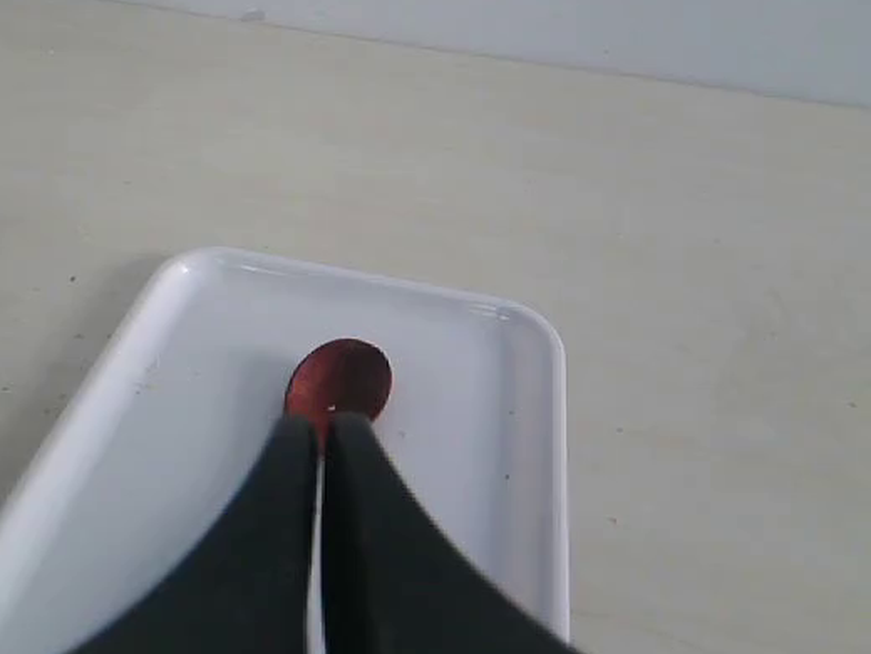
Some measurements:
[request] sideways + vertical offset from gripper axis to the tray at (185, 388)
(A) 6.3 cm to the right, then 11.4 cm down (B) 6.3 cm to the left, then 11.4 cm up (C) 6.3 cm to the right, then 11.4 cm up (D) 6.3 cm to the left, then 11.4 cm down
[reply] D
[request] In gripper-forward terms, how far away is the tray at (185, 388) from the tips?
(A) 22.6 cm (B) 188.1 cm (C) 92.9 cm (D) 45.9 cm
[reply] A
